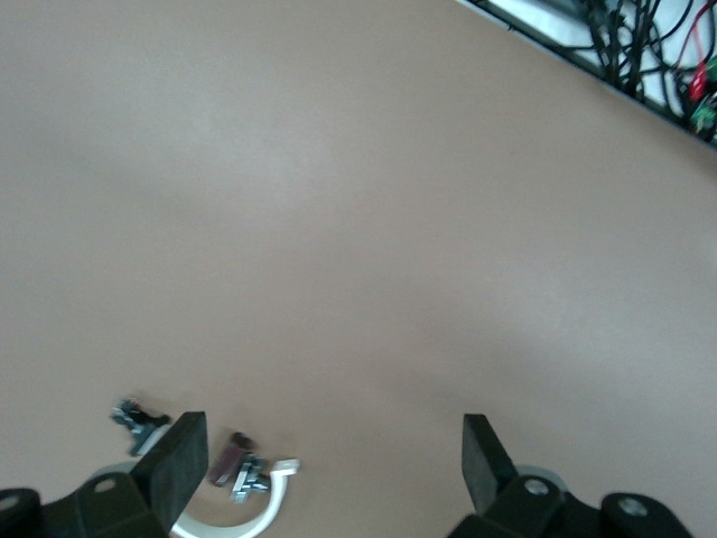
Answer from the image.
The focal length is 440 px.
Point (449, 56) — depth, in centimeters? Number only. 49.3
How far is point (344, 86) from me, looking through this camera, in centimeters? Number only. 49.8
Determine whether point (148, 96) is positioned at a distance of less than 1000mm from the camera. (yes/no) yes
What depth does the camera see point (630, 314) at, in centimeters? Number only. 52.3
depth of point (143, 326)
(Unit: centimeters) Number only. 52.9
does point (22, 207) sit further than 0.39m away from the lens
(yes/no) yes
